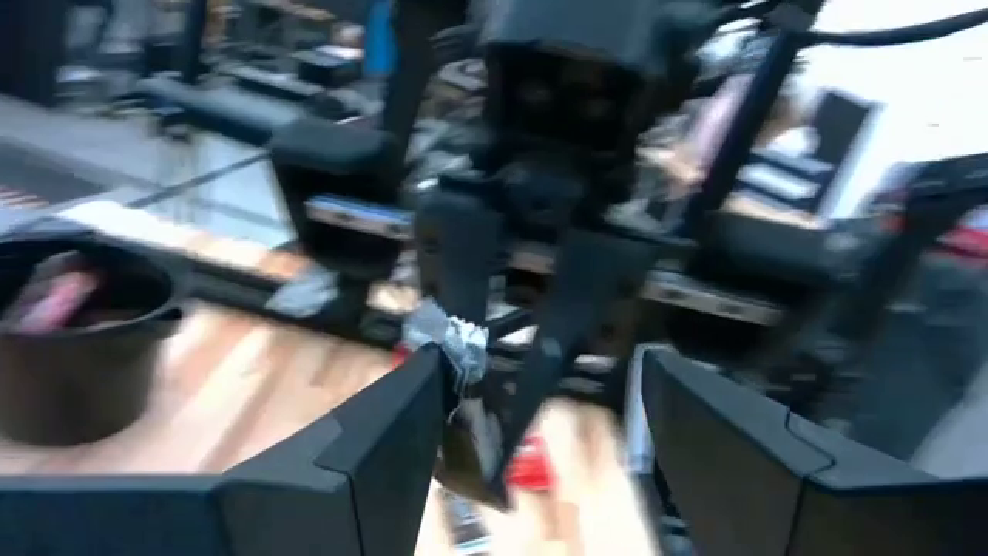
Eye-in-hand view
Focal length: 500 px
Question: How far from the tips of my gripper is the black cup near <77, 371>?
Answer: 383 millimeters

